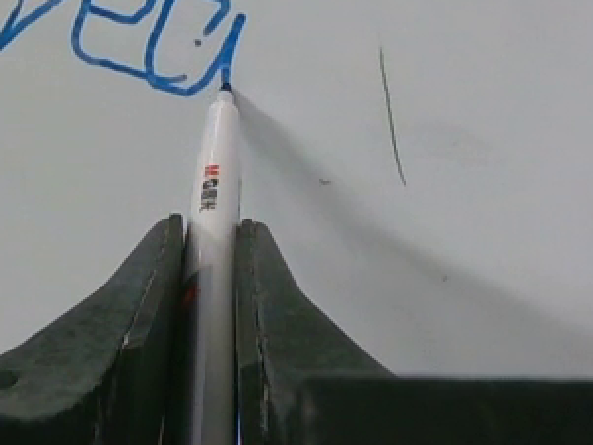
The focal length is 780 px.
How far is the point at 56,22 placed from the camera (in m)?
0.180

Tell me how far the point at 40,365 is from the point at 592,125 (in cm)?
12.6

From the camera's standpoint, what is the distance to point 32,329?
0.666ft

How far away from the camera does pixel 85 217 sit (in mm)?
191

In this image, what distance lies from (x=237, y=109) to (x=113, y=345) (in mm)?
97

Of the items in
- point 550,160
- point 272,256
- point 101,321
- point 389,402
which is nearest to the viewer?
point 389,402

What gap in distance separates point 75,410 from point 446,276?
125 mm

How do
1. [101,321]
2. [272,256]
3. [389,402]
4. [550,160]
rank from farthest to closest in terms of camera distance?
[550,160] > [272,256] > [101,321] > [389,402]

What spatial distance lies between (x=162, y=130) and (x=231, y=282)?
68 millimetres

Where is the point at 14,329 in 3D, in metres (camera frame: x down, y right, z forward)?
(0.028, -0.075, 0.204)

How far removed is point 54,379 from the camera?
0.077 meters

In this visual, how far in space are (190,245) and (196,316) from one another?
24mm

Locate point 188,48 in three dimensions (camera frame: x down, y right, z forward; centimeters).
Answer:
(-4.0, -2.5, 17.5)

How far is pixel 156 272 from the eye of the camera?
116mm

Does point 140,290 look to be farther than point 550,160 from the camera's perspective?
No

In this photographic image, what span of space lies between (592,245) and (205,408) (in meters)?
0.105

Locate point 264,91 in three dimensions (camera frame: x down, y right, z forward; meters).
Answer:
(-0.030, -0.007, 0.175)

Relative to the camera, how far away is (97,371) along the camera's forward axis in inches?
3.18

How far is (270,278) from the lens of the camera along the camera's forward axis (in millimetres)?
116

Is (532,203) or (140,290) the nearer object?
(140,290)

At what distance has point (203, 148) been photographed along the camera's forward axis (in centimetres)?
16.7

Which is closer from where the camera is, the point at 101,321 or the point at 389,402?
the point at 389,402

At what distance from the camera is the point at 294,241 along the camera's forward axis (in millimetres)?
183
